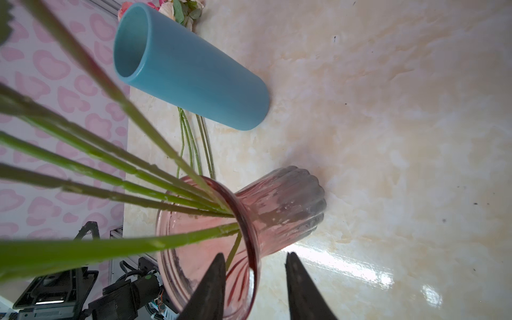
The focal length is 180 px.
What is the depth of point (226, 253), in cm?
15.8
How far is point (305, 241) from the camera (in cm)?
29.8
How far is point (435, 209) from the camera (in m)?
0.22
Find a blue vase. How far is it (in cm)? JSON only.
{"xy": [166, 61], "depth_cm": 16.9}
